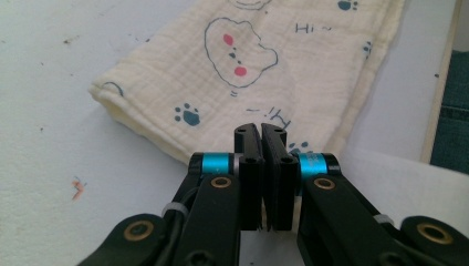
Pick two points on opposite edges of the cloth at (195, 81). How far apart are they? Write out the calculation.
Real size: about 17.2 cm
Edges: (94, 81), (372, 81)
Apparent size = 372 - 94 = 278 px
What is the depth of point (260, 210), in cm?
8.3
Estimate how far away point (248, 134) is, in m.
0.097
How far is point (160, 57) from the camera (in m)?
0.149
